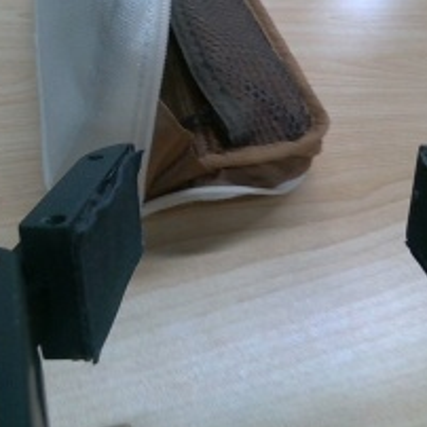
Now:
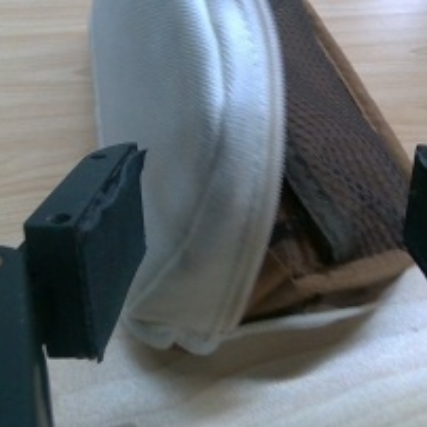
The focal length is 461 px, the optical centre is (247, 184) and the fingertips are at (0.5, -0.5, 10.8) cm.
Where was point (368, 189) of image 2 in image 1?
[265, 92]
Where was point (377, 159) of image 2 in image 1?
[276, 74]
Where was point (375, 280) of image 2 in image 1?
[266, 160]
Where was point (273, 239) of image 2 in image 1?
[176, 122]
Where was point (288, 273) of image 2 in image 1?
[187, 146]
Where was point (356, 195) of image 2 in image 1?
[253, 95]
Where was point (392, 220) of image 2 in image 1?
[283, 118]
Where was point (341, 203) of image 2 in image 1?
[238, 97]
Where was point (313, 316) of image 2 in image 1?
[215, 188]
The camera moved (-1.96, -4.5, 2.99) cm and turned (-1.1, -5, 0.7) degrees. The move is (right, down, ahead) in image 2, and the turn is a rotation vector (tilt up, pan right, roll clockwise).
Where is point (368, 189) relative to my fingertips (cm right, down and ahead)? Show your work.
In image 1: (265, 92)
Lens distortion: small
Corrected for the turn = (265, 92) rotated by (1.1, 5, -0.7) degrees = (304, 82)
Disparity in y = 82 - 189 = -107 px
Pixels from centre = 82 - 184 = -102 px
Depth = (focal length × move down - pixels from centre × move ahead) / disparity = (461 × (-4.5) - (-102) × 2.99) / (-107) = (-2074.5 - (-304.98)) / (-107) = -1769.52 / (-107) = 16.5 cm
Right of the camera = (x - centre x) × depth / focal length = (368 - 247) × 16.5 / 461 = 4.3 cm
Down from the camera = (y - centre y) × depth / focal length = (189 - 184) × 16.5 / 461 = 0.2 cm
Offset = (right, down, depth) - fingertips = (4.3, 0.2, 16.5) - (0.5, -0.5, 10.8) = (3.8, 0.7, 5.7) cm
Between the fingers? no
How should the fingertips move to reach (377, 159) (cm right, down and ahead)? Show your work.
In image 1: (276, 74)
Lens distortion: small
Corrected for the turn = (276, 74) rotated by (1.1, 5, -0.7) degrees = (316, 63)
Disparity in y = 63 - 159 = -96 px
Pixels from centre = 63 - 184 = -121 px
Depth = (focal length × move down - pixels from centre × move ahead) / disparity = (461 × (-4.5) - (-121) × 2.99) / (-96) = (-2074.5 - (-361.79)) / (-96) = -1712.71 / (-96) = 17.8 cm
Right of the camera = (x - centre x) × depth / focal length = (377 - 247) × 17.8 / 461 = 5.0 cm
Down from the camera = (y - centre y) × depth / focal length = (159 - 184) × 17.8 / 461 = -1.0 cm
Offset = (right, down, depth) - fingertips = (5.0, -1.0, 17.8) - (0.5, -0.5, 10.8) = (4.5, -0.5, 7.0) cm
Between the fingers? no
